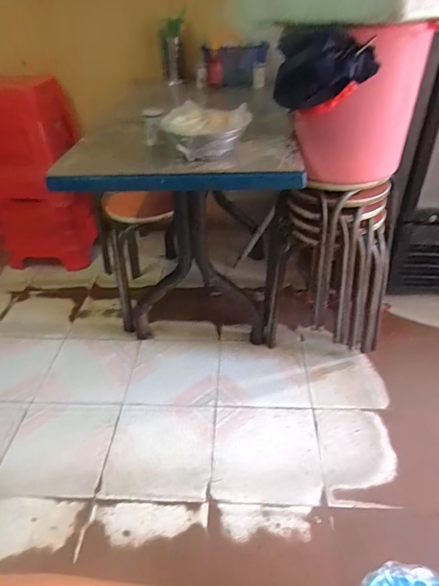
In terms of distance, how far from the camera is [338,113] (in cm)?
94.0

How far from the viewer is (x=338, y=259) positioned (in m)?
1.17

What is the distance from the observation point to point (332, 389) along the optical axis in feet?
4.26

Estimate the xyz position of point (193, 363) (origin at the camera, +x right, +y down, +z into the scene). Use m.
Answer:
(-0.091, 0.246, 1.417)

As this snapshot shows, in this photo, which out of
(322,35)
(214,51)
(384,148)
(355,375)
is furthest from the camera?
(214,51)

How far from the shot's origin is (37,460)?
116.6 cm

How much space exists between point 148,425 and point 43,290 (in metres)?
0.92

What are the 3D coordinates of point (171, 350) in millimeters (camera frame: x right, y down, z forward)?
(-175, 210, 1465)

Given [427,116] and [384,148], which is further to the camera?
[427,116]

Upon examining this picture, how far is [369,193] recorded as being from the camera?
1.09 m

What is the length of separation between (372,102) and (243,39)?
706 millimetres

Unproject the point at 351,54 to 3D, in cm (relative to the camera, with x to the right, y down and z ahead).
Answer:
(27.4, -49.3, 83.3)

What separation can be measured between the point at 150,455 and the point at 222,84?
136.0 cm

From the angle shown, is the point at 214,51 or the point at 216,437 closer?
the point at 216,437

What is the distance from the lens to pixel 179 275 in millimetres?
1331

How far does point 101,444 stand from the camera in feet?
3.91

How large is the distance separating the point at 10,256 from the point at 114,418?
1.04 metres

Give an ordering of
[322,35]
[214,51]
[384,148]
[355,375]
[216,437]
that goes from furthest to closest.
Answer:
1. [214,51]
2. [355,375]
3. [216,437]
4. [384,148]
5. [322,35]

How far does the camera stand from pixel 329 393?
1.29 metres

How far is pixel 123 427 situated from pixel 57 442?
0.648ft

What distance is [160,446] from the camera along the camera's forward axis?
1.17m

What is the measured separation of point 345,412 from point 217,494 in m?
0.46

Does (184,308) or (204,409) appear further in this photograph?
(184,308)
